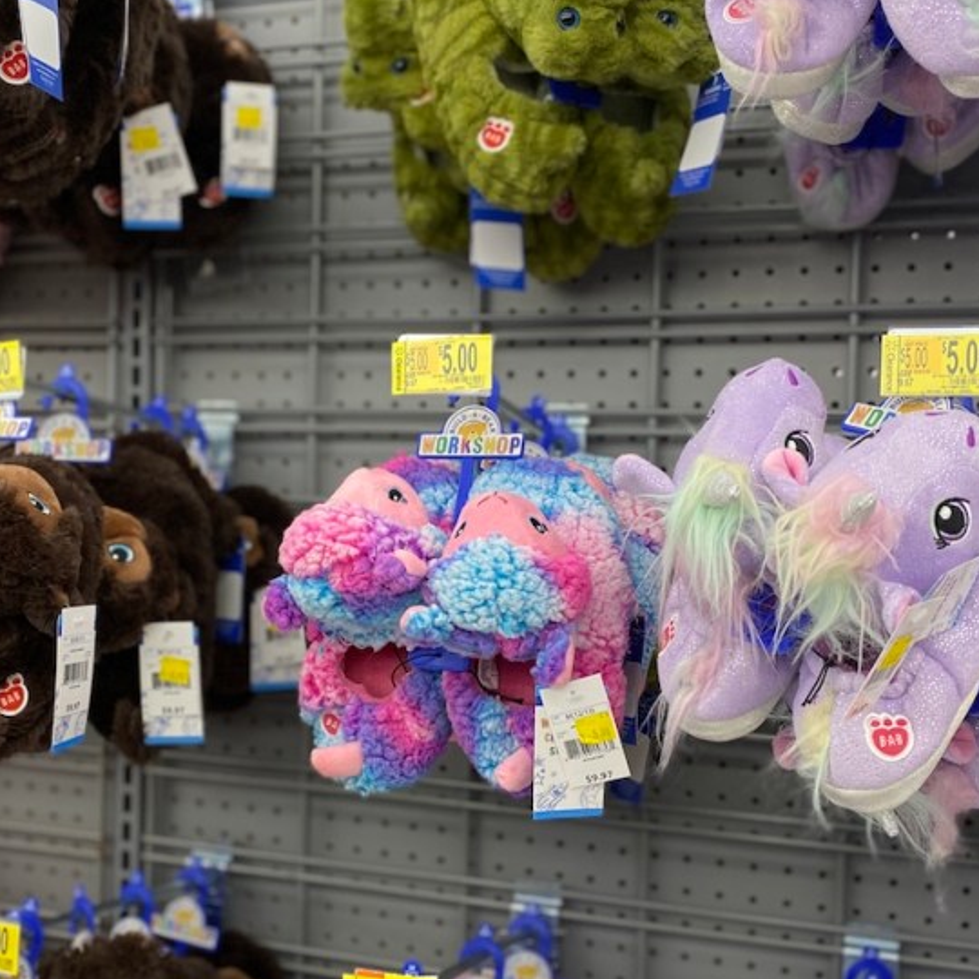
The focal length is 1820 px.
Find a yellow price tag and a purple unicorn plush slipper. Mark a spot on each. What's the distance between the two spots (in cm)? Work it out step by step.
Yellow price tag: at (947, 363), depth ≈ 85.7 cm
Purple unicorn plush slipper: at (876, 584), depth ≈ 81.0 cm
Difference across the image ≈ 11.2 cm
Depth difference = 85.7 − 81.0 = 4.7 cm
Total distance = √(difference across the image² + depth difference²) = √(11.2² + 4.7²) = 12.1 cm
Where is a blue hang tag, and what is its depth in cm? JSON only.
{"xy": [38, 20], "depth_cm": 93.7}
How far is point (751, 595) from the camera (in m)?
0.848
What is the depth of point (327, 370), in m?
1.196
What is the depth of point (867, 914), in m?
1.061
